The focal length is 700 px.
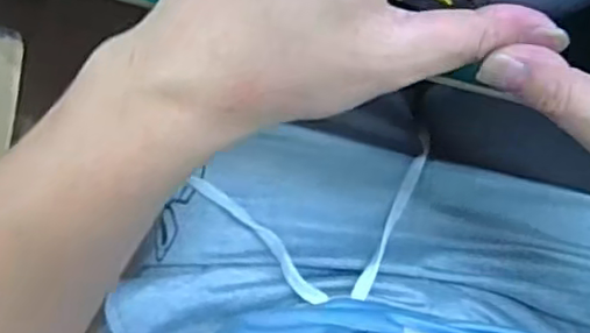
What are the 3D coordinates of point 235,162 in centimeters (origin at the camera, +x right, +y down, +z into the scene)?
(-3.8, -0.4, 48.8)

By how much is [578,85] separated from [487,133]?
219 millimetres

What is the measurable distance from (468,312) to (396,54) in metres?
0.225

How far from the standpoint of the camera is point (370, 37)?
233 millimetres

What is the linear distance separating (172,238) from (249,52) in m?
0.286

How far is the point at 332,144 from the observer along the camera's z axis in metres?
0.485

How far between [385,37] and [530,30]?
55mm

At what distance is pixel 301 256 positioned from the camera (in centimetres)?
45.1

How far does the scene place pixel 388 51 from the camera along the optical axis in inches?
9.26

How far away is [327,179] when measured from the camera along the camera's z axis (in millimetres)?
479

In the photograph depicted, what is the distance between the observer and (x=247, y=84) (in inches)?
9.24

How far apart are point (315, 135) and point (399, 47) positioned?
253 mm

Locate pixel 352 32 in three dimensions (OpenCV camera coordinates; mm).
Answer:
(19, -45, 232)

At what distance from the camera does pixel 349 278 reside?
1.421 feet

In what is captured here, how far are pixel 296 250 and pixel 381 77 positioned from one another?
23.1 cm

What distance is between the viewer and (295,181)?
1.581 ft

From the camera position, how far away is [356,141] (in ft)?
1.578

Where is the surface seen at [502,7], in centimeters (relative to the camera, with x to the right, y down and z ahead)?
(7.4, -5.7, 23.9)
